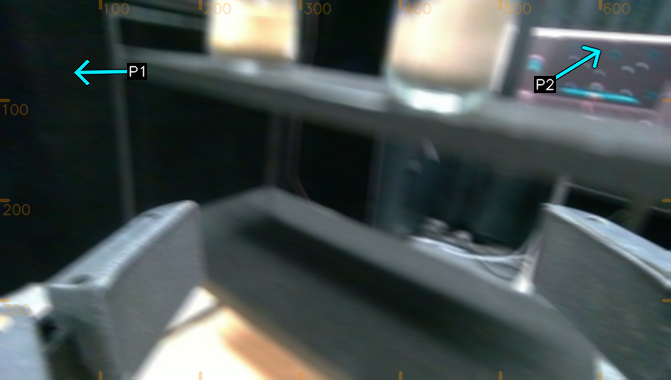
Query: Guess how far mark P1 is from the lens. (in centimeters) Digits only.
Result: 84
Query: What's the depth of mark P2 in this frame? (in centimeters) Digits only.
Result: 155
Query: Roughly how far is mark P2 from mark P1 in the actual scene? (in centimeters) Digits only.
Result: 200
